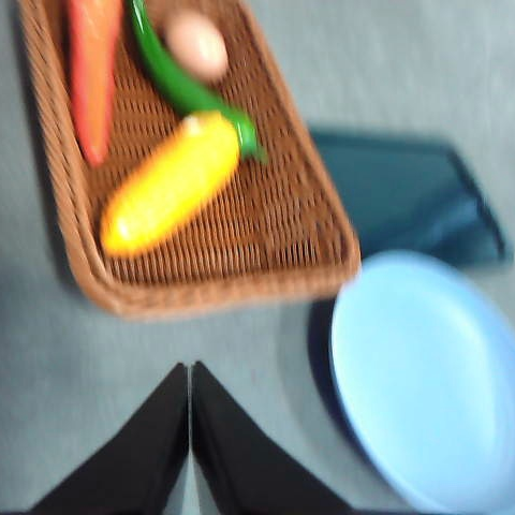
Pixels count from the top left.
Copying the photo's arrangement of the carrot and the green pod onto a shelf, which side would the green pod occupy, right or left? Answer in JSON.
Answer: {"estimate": "right"}
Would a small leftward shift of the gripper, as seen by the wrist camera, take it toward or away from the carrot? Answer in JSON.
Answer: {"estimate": "toward"}
